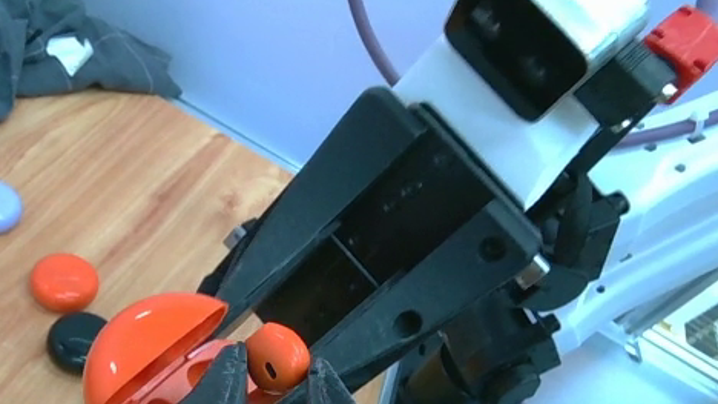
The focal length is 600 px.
Q: Planning a pinch grasp on the orange puck at <63, 278>: how wide is it?
A: Approx. 4.6 cm.
Q: Work out which of the orange charging case at <152, 352> and the orange puck at <63, 278> is closer to the camera.
A: The orange charging case.
